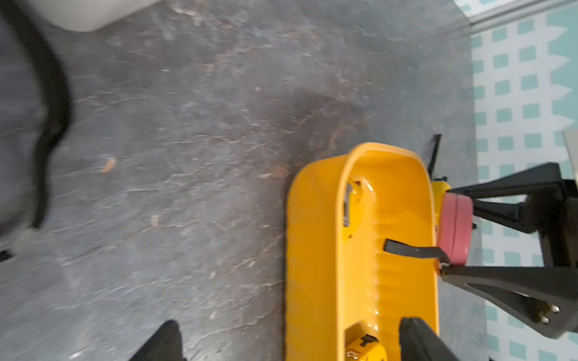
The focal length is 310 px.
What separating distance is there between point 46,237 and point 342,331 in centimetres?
17.3

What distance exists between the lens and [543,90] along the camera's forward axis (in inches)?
25.79

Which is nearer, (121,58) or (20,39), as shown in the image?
(20,39)

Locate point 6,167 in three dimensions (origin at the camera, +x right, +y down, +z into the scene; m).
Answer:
(-0.128, -0.006, 0.140)

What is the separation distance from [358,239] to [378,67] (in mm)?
201

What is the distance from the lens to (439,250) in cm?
24.3

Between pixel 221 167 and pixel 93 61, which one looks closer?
pixel 93 61

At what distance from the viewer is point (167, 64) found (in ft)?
0.631

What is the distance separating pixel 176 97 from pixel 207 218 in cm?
7.7

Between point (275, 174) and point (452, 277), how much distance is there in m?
0.156

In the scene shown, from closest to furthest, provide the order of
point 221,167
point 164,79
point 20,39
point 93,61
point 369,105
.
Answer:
point 20,39 → point 93,61 → point 164,79 → point 221,167 → point 369,105

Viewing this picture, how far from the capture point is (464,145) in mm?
609

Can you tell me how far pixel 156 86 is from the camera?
0.188m

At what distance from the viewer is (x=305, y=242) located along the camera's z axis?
235 mm

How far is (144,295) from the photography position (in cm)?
18.2

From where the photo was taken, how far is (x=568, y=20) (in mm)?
631

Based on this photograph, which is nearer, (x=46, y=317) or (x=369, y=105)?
(x=46, y=317)

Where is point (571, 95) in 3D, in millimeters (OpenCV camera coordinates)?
(573, -163, 624)

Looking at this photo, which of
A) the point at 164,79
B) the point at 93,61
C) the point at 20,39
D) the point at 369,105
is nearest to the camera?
the point at 20,39

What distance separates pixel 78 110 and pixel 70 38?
3.5 centimetres

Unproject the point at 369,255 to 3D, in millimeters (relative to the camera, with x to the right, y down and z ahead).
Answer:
(88, 75, 346)

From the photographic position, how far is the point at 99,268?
6.52 inches

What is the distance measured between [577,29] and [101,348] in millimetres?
901
